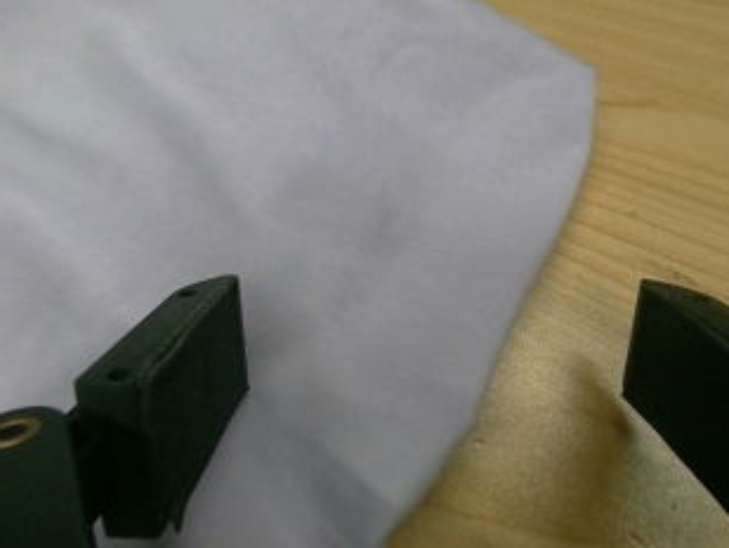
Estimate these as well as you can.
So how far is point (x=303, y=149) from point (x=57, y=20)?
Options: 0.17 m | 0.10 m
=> 0.10 m
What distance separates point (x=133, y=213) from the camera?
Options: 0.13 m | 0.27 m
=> 0.13 m
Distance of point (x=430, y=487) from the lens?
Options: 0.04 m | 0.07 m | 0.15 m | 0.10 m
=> 0.10 m
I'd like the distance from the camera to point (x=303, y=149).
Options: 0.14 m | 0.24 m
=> 0.14 m
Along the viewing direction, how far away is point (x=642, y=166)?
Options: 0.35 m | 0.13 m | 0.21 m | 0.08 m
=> 0.13 m
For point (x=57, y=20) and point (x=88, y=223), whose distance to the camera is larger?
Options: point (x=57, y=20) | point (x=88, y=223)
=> point (x=57, y=20)
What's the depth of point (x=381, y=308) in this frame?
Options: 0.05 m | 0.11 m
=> 0.11 m
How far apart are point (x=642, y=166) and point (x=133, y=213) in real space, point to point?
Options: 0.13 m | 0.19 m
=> 0.13 m
